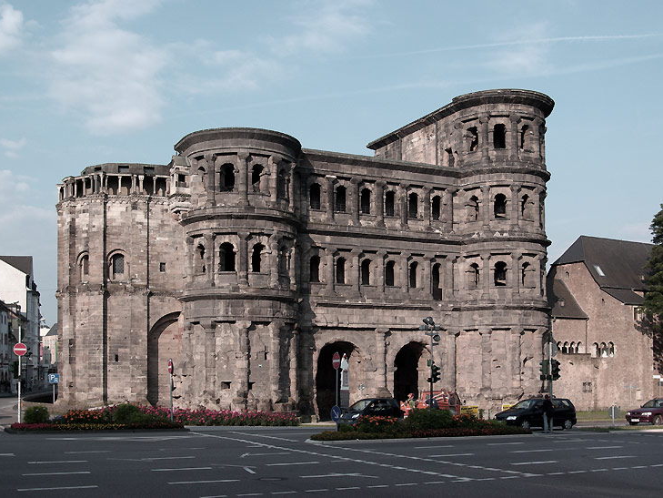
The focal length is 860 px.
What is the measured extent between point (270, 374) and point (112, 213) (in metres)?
14.1

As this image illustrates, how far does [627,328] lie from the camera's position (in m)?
65.9

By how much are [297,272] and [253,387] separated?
295 inches

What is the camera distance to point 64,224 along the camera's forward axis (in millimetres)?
52477

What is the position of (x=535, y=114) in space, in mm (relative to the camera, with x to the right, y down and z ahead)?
(12956, -8560, 54743)

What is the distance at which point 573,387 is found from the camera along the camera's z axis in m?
62.7

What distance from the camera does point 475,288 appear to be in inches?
2163

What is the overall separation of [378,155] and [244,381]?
24914 mm

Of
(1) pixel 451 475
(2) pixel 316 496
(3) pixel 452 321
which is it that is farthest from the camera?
(3) pixel 452 321

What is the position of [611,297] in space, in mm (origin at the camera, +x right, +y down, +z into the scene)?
(21597, 3716, 66364)

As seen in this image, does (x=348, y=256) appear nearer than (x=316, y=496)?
No

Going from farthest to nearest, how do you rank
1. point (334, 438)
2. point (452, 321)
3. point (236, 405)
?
point (452, 321), point (236, 405), point (334, 438)

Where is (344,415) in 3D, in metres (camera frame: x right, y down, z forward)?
(0.57, 7.42, 38.37)

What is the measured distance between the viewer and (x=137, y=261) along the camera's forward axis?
51412mm

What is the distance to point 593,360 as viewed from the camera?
209ft

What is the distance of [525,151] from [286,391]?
70.5 ft

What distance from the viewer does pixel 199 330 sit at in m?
47.6

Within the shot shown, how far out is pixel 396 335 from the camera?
5319 centimetres

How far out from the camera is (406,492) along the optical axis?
1834 cm

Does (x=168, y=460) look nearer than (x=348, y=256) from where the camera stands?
Yes

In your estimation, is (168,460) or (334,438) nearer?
(168,460)

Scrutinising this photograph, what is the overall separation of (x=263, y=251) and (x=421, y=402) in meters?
12.0

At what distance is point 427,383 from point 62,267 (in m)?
23.8
